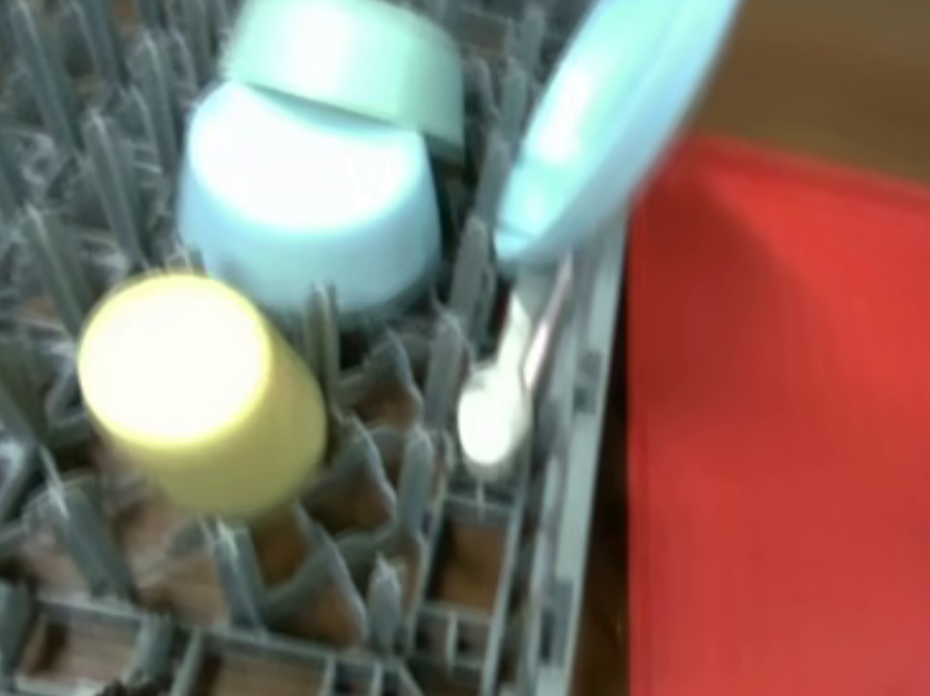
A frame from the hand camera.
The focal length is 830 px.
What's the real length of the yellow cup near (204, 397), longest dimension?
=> ~9 cm
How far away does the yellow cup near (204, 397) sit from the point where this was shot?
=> ~25 cm
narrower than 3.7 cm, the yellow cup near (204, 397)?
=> No
